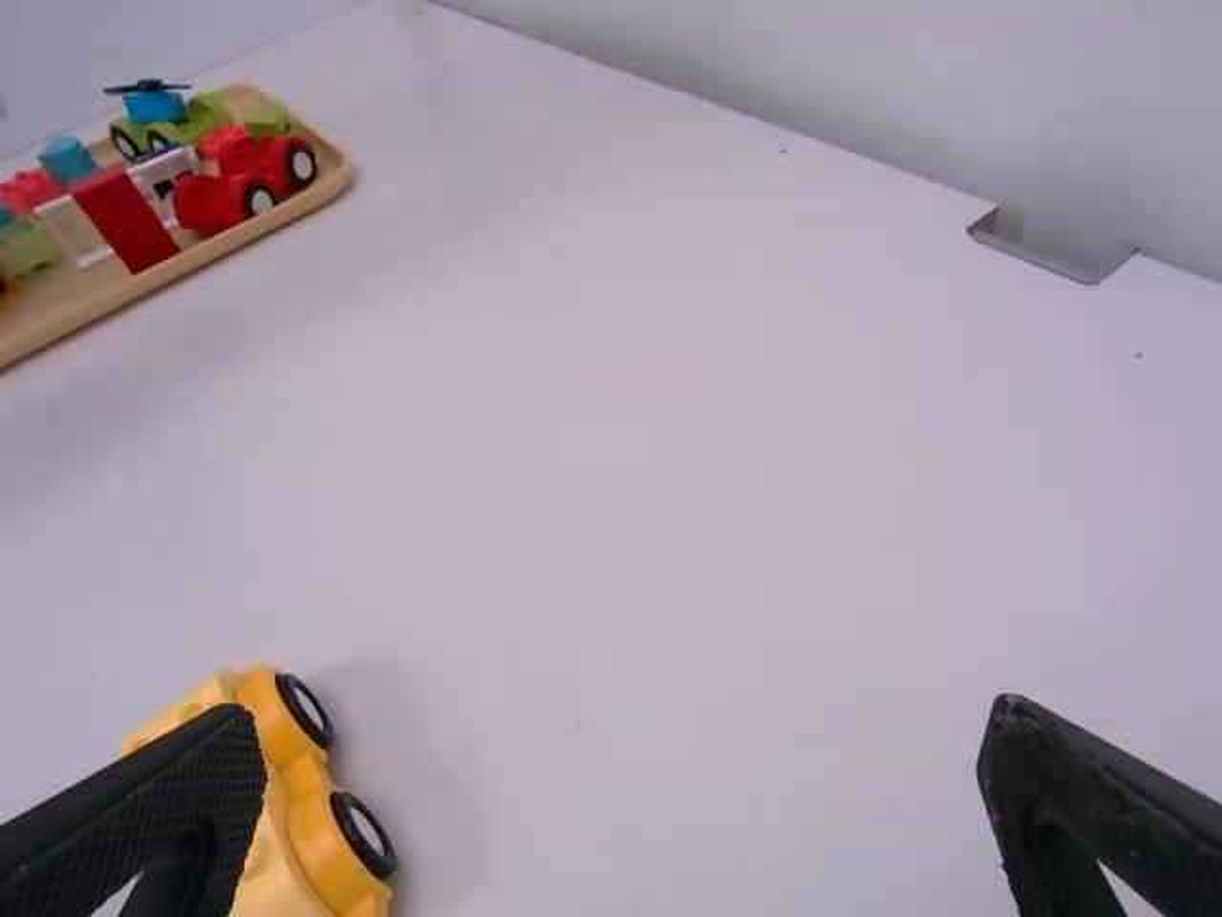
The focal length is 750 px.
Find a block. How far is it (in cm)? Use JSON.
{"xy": [107, 195], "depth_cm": 41.9}
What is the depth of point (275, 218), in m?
0.471
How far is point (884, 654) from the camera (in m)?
0.228
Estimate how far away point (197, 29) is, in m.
0.703
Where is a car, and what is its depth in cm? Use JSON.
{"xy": [319, 858], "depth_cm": 18.9}
